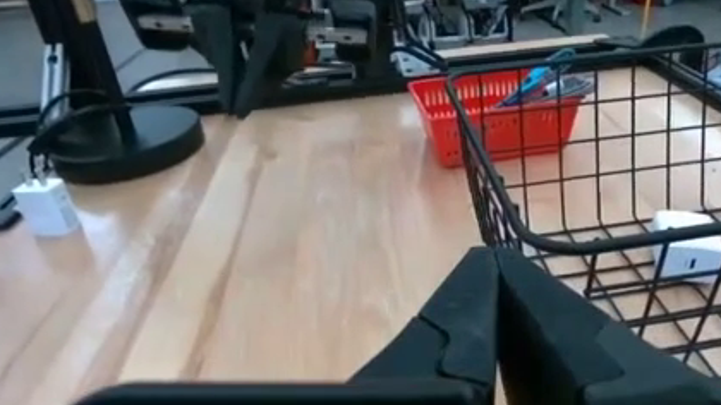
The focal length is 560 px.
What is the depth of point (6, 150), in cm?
67.6
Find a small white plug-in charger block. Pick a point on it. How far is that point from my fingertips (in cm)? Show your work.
Where the fingertips would meet: at (490, 267), depth ≈ 10.9 cm
Small white plug-in charger block: at (43, 205), depth ≈ 45.3 cm
Forward = object depth - fingertip depth = 45.3 - 10.9 = 34.4 cm
Right of the fingertips ≈ -33.4 cm
Down from the fingertips ≈ 0.8 cm
Total distance = sqrt(forward^2 + right^2 + down^2) = sqrt(34.4^2 + (-33.4)^2 + 0.8^2) = 48.0 cm
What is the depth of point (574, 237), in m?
0.416
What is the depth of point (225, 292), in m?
0.385
